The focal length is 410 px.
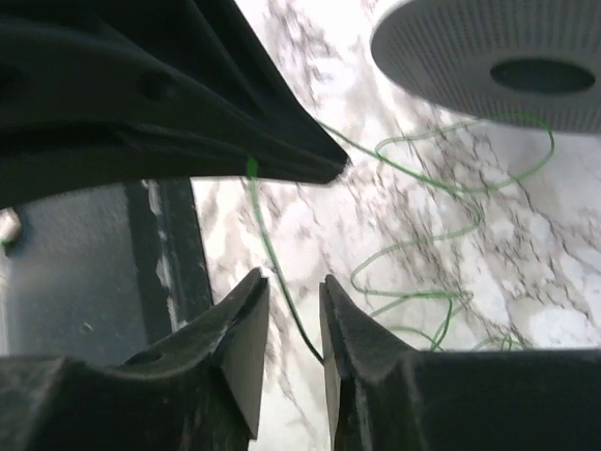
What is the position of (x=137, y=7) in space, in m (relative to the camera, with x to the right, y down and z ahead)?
(-0.043, -0.058, 0.108)

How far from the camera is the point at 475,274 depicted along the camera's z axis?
0.333 m

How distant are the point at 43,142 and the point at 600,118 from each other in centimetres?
27.6

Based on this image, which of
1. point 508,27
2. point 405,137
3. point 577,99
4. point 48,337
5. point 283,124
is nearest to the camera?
point 283,124

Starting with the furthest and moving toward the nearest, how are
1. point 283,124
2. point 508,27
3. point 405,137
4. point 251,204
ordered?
point 251,204, point 405,137, point 508,27, point 283,124

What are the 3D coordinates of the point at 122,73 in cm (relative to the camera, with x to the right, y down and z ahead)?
(-3.9, -3.3, 9.0)

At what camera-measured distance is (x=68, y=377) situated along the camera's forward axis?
0.117ft

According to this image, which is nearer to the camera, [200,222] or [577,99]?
[577,99]

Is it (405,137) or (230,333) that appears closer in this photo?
(230,333)

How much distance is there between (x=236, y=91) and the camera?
0.129m

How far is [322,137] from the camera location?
15.1 cm

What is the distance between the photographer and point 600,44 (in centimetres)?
16.2

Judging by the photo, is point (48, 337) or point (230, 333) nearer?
point (230, 333)

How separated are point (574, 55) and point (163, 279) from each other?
0.487m

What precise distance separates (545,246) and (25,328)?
79.9cm

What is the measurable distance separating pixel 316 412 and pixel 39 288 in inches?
21.79

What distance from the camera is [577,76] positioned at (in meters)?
0.201

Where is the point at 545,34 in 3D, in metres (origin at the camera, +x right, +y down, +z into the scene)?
(0.103, -0.080, 0.167)

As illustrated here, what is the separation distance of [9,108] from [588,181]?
347mm

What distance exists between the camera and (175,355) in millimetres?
78

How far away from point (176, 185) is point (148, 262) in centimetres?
11.2

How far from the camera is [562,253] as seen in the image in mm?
301

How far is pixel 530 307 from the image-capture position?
0.309m
